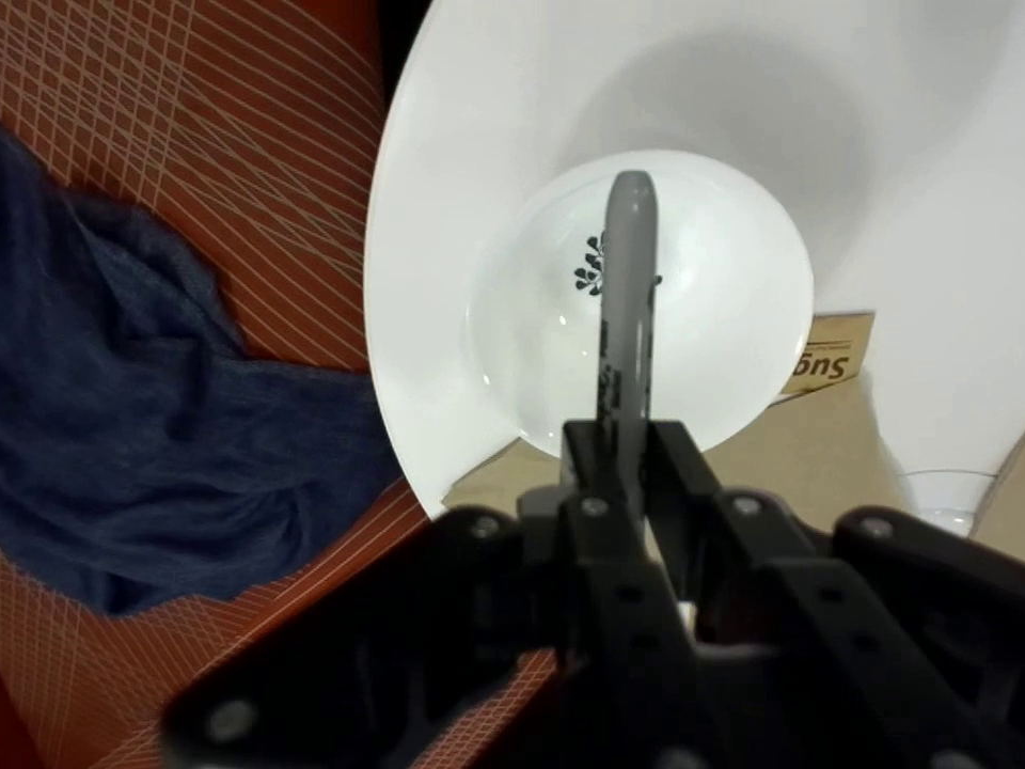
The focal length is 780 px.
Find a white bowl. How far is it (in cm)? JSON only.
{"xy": [732, 295], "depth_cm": 36.8}
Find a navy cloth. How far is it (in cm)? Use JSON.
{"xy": [34, 398], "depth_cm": 69.7}
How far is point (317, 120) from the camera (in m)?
0.637
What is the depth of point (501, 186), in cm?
37.4
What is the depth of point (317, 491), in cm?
78.6
